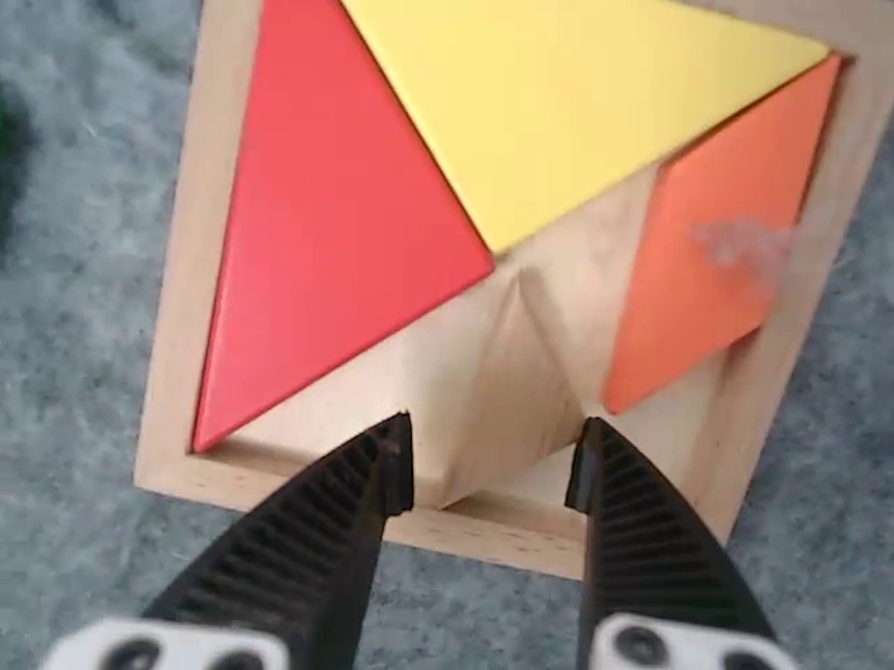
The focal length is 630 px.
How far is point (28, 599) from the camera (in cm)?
14.5
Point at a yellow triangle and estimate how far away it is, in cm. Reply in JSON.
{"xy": [559, 99], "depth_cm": 11.2}
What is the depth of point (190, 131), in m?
0.114
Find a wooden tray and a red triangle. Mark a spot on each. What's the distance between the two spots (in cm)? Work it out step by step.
Wooden tray: at (173, 349), depth ≈ 12.2 cm
Red triangle: at (335, 237), depth ≈ 11.7 cm
Gap across the image ≈ 3.8 cm
Depth gap = 12.2 - 11.7 = 0.5 cm
Straight-line distance = √(gap across the image² + depth gap²) = √(3.8² + 0.5²) = 3.8 cm
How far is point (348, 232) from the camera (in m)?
0.117
